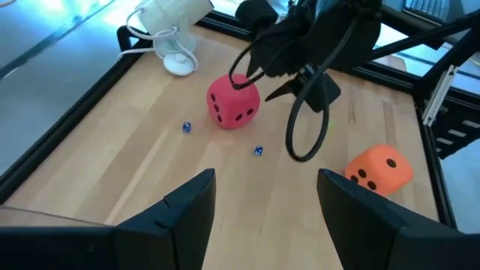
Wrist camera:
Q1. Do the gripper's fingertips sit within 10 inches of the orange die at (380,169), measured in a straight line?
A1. no

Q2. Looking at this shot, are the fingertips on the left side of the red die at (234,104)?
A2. no

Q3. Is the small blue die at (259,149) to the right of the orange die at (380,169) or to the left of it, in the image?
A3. left

